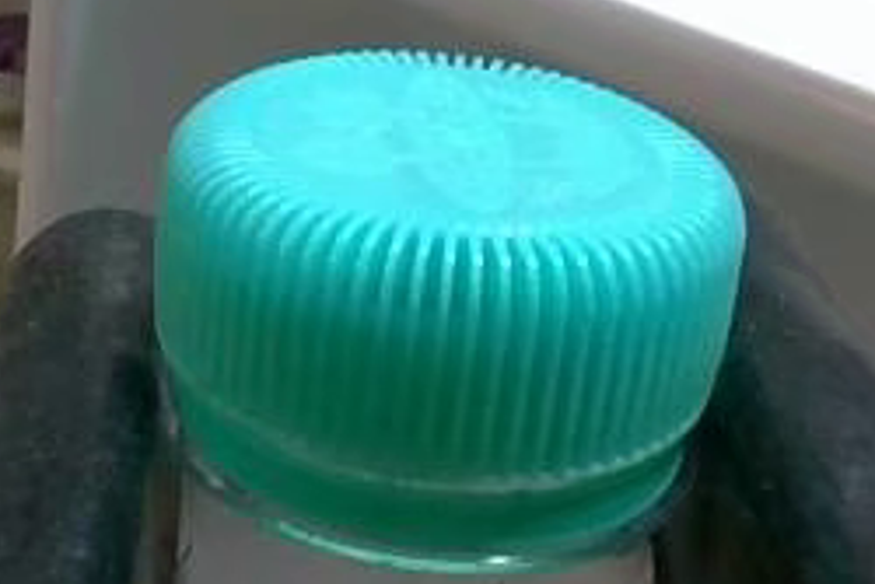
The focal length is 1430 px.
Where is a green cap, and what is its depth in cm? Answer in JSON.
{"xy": [446, 274], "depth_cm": 6.3}
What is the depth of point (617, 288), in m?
0.065
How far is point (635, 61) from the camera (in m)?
0.167
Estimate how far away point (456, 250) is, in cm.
6.4
